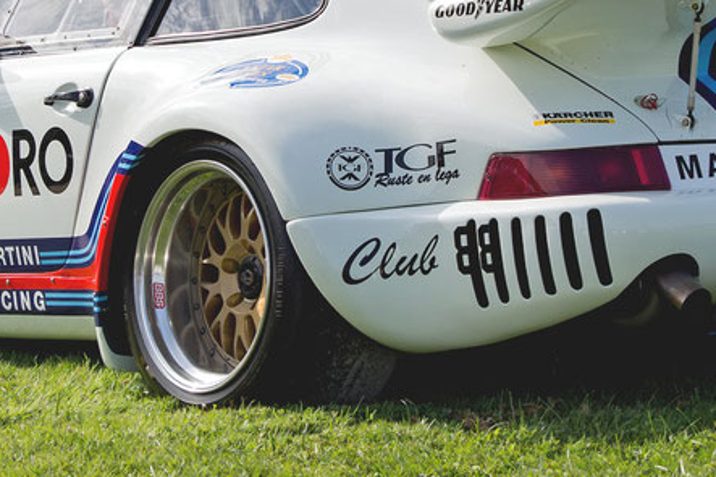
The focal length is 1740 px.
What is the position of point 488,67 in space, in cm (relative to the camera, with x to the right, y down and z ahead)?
(32, -42, 426)

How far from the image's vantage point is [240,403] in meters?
4.56

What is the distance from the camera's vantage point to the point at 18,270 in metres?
5.33

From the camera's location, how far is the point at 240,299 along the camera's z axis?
187 inches

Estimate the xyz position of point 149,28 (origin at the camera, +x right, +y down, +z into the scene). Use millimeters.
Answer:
(-617, -622, 5138)

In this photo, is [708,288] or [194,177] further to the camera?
[194,177]

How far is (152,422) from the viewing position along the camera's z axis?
14.6 ft

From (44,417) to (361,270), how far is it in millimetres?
981

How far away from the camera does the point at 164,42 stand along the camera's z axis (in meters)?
5.06

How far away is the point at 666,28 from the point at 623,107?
247 mm

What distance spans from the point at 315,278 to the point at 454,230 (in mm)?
409

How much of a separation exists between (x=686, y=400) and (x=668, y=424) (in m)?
0.37

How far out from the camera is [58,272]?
5.18 metres

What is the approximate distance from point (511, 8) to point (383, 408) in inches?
43.0

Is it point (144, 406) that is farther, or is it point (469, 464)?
point (144, 406)

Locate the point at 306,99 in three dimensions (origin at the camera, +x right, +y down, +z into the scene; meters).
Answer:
(-0.13, -0.35, 4.42)

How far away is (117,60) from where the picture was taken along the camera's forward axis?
16.7 feet

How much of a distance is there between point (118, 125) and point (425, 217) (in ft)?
3.83

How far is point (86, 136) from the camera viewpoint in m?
5.06

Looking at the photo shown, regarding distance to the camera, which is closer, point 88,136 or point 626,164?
point 626,164

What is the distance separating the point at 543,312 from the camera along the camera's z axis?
4069mm
